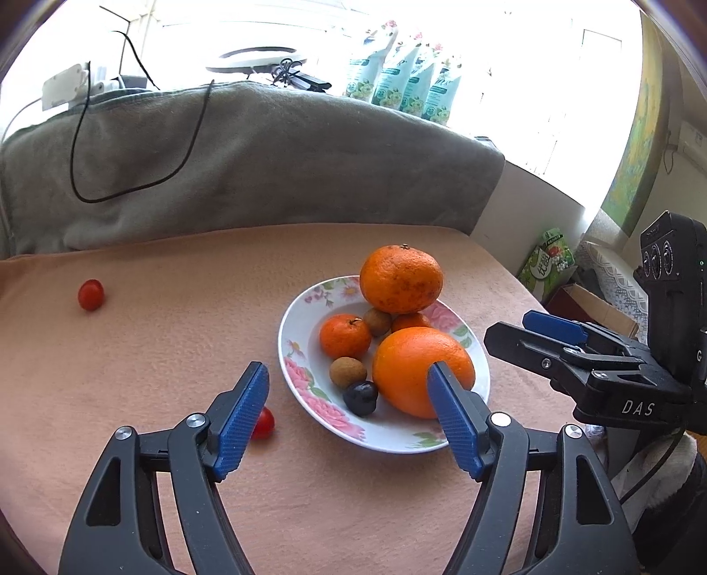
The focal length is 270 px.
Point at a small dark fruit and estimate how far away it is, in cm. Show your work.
Position in the image: (359, 396)
Opposite edges: (345, 404), (378, 393)
Span in pixels = √((378 − 345)² + (404 − 393)²) = 35 px
True span ≈ 2.3 cm
Distance from the camera = focal length × true span / span in pixels = 270 × 2.3 / 35 = 17.7 cm
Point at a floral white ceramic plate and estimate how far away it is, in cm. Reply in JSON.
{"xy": [389, 430], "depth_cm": 16.7}
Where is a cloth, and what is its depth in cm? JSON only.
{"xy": [276, 154], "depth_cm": 26.6}
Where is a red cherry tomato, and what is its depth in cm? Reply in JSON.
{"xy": [266, 422], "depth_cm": 15.7}
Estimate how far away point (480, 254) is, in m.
0.45
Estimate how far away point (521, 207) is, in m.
0.53
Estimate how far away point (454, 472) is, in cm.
16.0
